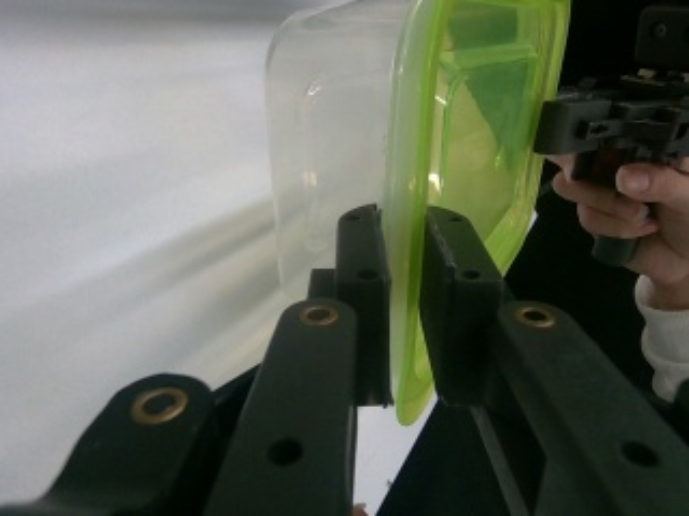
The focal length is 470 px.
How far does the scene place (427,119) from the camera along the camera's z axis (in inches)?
3.85

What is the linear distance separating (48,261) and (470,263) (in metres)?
0.13

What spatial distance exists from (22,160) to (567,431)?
169mm

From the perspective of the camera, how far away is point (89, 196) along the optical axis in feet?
0.53

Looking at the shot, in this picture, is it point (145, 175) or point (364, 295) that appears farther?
point (145, 175)

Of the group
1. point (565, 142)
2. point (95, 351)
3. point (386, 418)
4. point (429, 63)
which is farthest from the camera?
point (386, 418)

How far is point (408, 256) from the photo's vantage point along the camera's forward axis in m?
0.11

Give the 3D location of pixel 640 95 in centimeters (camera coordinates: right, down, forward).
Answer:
(15.8, -8.7, 24.0)

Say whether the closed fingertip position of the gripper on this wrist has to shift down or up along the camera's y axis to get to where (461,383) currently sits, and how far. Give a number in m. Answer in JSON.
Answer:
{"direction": "down", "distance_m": 0.028}

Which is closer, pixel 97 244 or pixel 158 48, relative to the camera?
pixel 97 244

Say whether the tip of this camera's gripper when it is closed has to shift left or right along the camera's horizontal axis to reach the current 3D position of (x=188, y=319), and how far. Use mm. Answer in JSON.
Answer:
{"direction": "left", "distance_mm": 67}

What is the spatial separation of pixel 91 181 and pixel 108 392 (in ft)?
0.24

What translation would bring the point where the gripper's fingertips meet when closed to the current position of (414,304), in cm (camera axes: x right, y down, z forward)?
(0.6, 1.5, 0.2)

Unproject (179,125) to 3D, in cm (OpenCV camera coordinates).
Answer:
(-7.0, -5.7, 20.4)

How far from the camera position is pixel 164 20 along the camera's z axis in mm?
219

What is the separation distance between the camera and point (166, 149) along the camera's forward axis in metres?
0.19

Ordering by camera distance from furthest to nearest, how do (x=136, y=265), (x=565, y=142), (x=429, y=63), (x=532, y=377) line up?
(x=565, y=142) → (x=136, y=265) → (x=429, y=63) → (x=532, y=377)

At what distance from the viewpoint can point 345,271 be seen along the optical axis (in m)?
0.09

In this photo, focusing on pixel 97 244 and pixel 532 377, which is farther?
pixel 97 244

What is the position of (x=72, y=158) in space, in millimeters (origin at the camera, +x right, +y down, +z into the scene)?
(-93, -34, 163)

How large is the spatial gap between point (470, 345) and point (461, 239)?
2.3 cm

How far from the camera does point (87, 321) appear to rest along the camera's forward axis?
148 millimetres

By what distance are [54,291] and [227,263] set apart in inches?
2.52

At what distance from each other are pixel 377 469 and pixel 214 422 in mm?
168

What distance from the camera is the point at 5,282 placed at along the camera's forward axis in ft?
0.45

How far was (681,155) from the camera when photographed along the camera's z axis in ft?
0.72

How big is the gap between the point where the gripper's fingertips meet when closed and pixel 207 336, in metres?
0.10
